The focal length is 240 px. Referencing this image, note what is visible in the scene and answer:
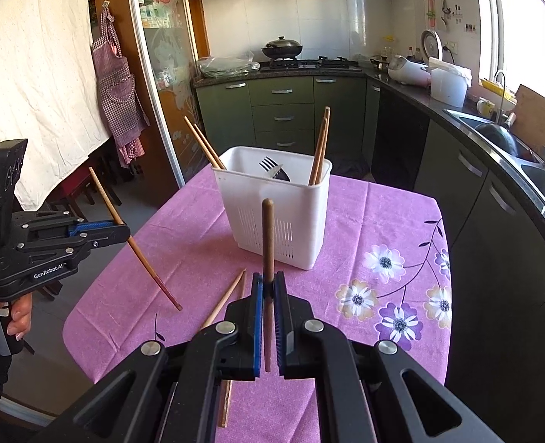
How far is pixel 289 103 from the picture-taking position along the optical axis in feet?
5.274

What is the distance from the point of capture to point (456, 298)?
0.643m

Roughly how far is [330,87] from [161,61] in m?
1.162

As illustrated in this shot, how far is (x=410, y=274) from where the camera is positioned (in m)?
0.322

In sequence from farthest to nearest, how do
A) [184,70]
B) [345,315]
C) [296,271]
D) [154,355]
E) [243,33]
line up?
[243,33]
[184,70]
[296,271]
[345,315]
[154,355]

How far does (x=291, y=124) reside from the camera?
1729 millimetres

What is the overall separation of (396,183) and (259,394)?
1.321 meters

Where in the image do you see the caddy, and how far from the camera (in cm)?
[298, 217], 27.7 cm

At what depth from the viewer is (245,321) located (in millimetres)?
88

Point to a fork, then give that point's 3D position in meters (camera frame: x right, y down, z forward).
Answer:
(269,166), at (-0.004, -0.074, 0.316)

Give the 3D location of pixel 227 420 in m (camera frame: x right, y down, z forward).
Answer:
(-0.049, 0.229, 0.199)

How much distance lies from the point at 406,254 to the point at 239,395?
0.328 metres

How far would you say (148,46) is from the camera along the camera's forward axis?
0.916 metres

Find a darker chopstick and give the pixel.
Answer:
[268, 239]

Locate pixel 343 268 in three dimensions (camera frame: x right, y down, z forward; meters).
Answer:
(0.109, 0.071, 0.346)

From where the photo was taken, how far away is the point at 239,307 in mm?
99

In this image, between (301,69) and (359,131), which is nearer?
(301,69)

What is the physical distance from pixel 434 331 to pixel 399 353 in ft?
0.919

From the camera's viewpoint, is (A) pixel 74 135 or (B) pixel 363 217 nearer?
(B) pixel 363 217

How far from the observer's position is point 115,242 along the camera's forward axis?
188 millimetres
